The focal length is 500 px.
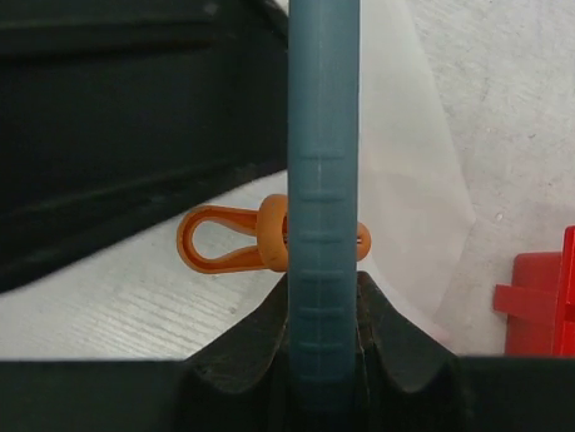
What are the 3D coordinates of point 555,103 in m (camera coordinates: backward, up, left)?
(-0.270, 0.065, -0.154)

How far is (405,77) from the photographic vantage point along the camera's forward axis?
27.7 centimetres

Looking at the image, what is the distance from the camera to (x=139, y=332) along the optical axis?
27.2 cm

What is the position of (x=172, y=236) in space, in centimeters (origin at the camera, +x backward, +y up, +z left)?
(-27.6, -1.1, 6.2)

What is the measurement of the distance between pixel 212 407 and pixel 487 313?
9.81 inches

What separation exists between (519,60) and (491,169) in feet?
0.22

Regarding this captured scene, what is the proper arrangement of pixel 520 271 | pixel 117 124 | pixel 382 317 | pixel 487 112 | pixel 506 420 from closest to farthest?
pixel 506 420, pixel 117 124, pixel 382 317, pixel 520 271, pixel 487 112

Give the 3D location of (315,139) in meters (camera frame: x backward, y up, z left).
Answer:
(-0.069, 0.011, -0.004)

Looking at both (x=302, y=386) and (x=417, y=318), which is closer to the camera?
(x=302, y=386)

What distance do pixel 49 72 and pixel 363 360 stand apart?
0.204ft

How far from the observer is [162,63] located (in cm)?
7.4

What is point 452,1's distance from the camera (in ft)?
0.92

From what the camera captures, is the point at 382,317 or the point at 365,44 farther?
the point at 365,44

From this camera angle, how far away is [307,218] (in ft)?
0.23

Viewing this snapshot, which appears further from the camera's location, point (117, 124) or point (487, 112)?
point (487, 112)

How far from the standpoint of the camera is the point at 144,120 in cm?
7.3

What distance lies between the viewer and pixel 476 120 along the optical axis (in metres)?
0.27

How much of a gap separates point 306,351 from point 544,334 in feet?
0.55

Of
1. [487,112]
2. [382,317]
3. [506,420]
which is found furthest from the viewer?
[487,112]

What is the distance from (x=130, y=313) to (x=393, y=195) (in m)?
0.16

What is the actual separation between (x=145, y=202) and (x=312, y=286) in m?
0.03

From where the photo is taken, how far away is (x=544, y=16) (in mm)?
275

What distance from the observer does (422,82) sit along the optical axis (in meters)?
0.28
